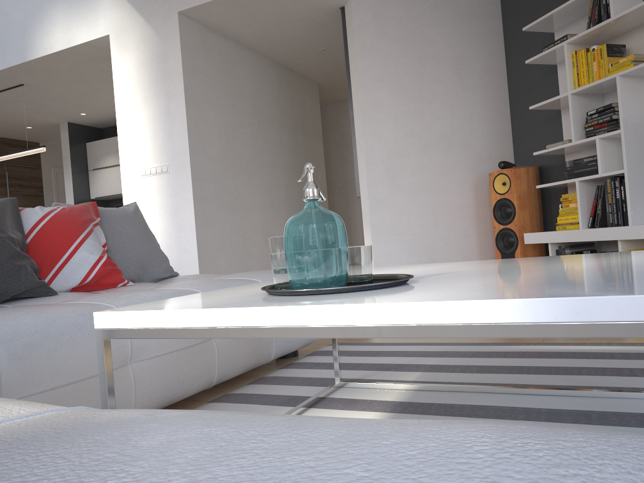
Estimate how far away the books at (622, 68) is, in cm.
354.2
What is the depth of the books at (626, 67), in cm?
354.3
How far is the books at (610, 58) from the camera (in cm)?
365.0
